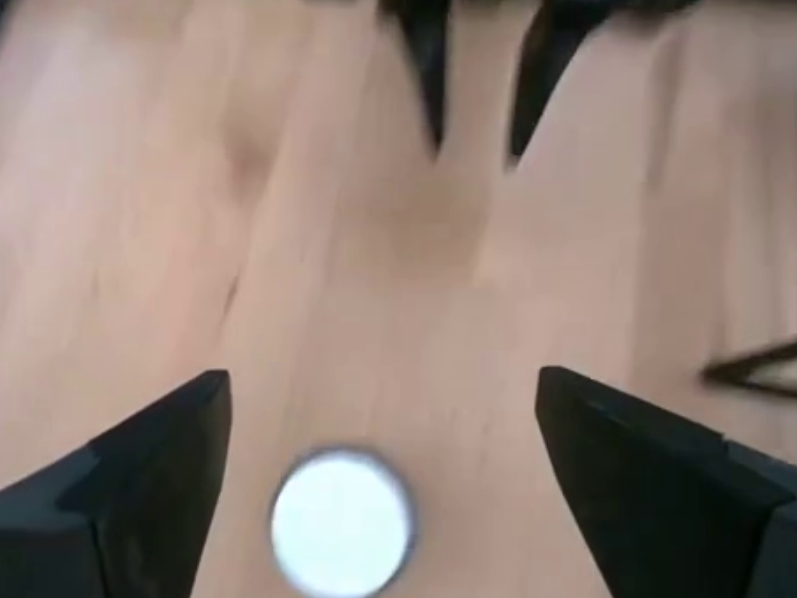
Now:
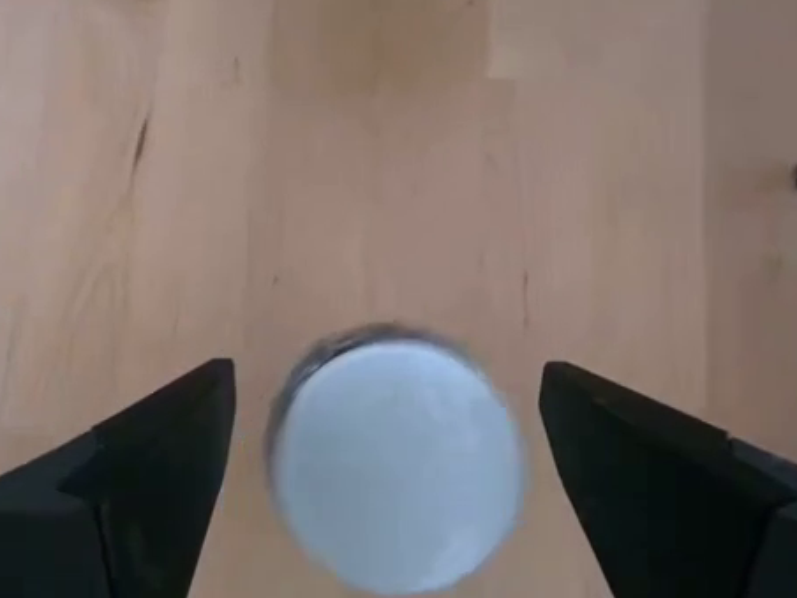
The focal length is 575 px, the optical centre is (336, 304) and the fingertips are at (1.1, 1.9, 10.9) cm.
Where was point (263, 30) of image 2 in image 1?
[326, 227]
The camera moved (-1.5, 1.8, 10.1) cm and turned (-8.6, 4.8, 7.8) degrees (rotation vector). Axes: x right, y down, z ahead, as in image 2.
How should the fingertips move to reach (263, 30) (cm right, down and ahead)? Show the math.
Match in image 1: (326, 227)
Lens distortion: small
With the camera's turn undone = (326, 227) rotated by (8.6, -4.8, -7.8) degrees = (260, 142)
Shift in y = 142 - 30 = 112 px
Pixels from centre = 142 - 304 = -162 px
Depth = (focal length × move down - pixels from centre × move ahead) / shift = (575 × 1.8 - (-162) × 10.1) / 112 = (1035 - (-1636.2)) / 112 = 2671.2 / 112 = 23.8 cm
Right of the camera = (x - centre x) × depth / focal length = (263 - 336) × 23.8 / 575 = -3.0 cm
Down from the camera = (y - centre y) × depth / focal length = (30 - 304) × 23.8 / 575 = -11.3 cm
From the fingertips = (right, down, depth) - fingertips = (-3.0, -11.3, 23.8) - (1.1, 1.9, 10.9) = (-4.1, -13.2, 12.9) cm
Would closing now pinch that exact spot? no
